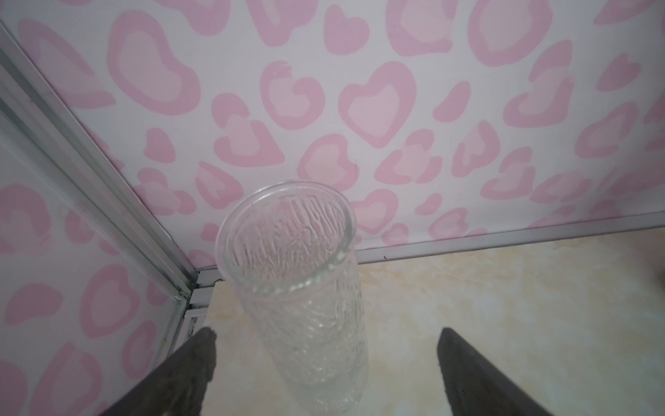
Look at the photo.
Prompt: Can you tell how far the frame post at column 107, row 187 is from the camera? In mm, please. Digits only.
Response: 240

Prompt: Along the viewing direction, how far away is the surface at column 63, row 148? In mm, please. Digits only.
Response: 204

Prompt: Is the surface at column 99, row 62 further back in the scene than the surface at column 525, row 207? Answer yes or no.
Response: No

Prompt: Which is at a greater distance from the camera, the surface at column 412, row 49 or the surface at column 402, row 155?
Response: surface at column 402, row 155

Prompt: Which one is deeper in the image, the surface at column 582, row 359 or the surface at column 554, row 19?
Response: surface at column 582, row 359

Prompt: what is distance between the surface at column 63, row 148 and the frame post at column 107, row 187
In mm, please. Digits only.
Response: 47

